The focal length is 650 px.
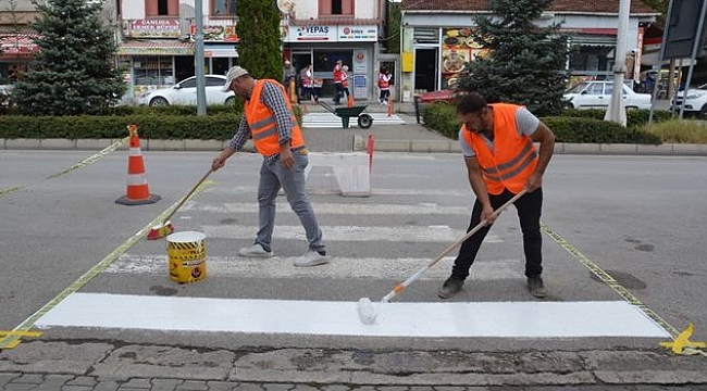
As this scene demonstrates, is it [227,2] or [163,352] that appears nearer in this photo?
[163,352]

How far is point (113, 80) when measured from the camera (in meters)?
17.0

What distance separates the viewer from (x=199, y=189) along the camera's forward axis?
935cm

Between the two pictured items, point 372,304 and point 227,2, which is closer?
point 372,304

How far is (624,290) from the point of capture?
5.32m

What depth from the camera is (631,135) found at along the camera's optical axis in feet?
51.5

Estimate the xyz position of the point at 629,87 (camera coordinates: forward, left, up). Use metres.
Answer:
(26.70, -11.32, 4.44)

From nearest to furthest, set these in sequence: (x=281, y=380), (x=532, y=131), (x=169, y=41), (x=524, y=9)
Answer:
1. (x=281, y=380)
2. (x=532, y=131)
3. (x=524, y=9)
4. (x=169, y=41)

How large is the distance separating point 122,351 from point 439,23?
28.7 meters

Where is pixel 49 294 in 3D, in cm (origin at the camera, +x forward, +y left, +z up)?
(509, 238, -78)

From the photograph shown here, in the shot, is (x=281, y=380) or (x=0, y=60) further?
(x=0, y=60)

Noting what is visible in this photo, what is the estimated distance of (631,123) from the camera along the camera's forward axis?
18578 mm

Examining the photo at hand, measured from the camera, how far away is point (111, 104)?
17375 mm

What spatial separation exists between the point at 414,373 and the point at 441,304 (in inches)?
44.8

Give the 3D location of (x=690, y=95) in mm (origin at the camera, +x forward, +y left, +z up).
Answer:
(26578, -13755, 4111)

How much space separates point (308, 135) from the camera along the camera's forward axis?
17453mm

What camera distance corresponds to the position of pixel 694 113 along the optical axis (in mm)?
26219

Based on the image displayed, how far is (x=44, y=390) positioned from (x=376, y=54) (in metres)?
28.7

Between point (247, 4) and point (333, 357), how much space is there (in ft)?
45.0

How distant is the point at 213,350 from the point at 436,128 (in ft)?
47.9

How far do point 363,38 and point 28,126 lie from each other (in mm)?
17864

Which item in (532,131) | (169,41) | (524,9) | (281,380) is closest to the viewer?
(281,380)

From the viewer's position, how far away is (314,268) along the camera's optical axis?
575 cm
